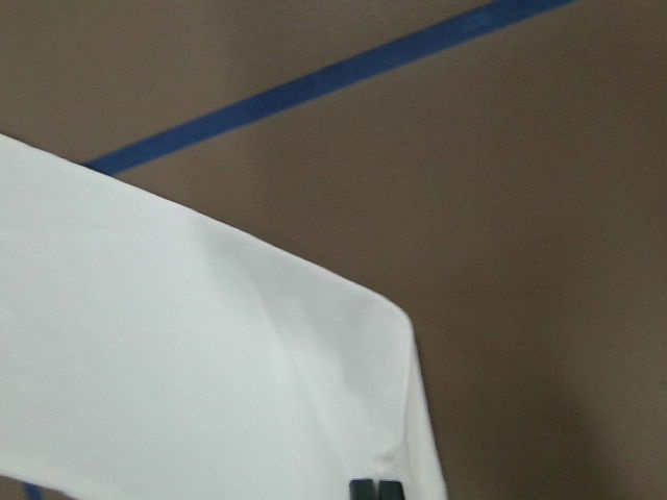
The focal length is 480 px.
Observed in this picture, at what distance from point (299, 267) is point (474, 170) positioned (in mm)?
83

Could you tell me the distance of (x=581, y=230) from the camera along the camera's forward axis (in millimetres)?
185

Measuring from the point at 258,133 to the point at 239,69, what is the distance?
28mm

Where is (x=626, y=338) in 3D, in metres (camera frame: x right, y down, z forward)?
(0.113, 0.035, 0.186)

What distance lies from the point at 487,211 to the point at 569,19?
0.247ft

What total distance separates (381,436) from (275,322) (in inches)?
2.61

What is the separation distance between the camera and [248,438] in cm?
22.6

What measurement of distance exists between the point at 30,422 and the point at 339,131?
221 mm

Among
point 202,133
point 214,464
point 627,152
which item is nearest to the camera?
point 627,152

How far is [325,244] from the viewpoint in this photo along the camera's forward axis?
8.11 inches

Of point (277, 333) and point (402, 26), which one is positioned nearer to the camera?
point (402, 26)

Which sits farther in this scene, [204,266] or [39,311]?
[39,311]

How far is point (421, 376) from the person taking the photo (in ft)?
0.674

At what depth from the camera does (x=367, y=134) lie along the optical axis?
196 millimetres

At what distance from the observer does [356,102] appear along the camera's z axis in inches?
7.68

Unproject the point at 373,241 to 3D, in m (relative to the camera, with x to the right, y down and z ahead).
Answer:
(0.016, -0.003, 0.202)

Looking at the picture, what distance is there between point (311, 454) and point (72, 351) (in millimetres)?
129

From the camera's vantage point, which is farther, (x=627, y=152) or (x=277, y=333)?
(x=277, y=333)

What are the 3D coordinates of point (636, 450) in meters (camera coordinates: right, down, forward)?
(0.121, 0.081, 0.192)

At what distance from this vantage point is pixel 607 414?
19.2 centimetres

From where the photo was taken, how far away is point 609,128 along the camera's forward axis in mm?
178

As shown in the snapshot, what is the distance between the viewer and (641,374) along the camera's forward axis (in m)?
0.187

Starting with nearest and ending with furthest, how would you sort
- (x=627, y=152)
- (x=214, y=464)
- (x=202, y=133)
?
(x=627, y=152) < (x=202, y=133) < (x=214, y=464)
